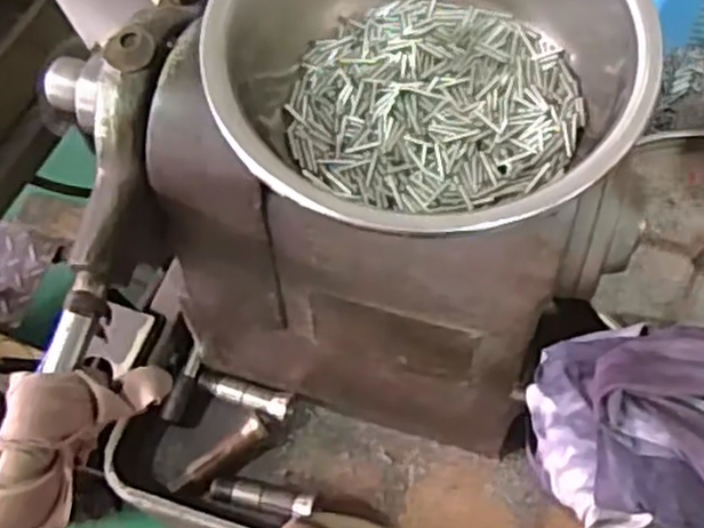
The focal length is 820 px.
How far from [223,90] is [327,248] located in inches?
4.94

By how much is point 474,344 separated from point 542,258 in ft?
0.314

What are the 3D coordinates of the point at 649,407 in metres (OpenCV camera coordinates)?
(0.132, 0.063, 0.356)

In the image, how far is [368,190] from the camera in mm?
359

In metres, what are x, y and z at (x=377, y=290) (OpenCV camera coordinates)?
(0.016, 0.013, 0.440)

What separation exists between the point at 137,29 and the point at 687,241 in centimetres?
32.1

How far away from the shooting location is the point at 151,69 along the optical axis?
40.9cm

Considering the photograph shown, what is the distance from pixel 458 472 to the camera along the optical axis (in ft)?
1.958

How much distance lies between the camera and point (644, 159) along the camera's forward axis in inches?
19.07

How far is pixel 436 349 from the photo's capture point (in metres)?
0.474

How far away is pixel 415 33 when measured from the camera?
1.301ft

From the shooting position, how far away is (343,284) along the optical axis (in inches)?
17.64

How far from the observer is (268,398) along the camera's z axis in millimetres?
617

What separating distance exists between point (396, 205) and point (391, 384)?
214 millimetres

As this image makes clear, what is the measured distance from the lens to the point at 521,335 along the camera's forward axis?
43.6cm

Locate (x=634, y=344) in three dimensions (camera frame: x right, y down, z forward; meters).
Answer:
(0.129, 0.036, 0.365)
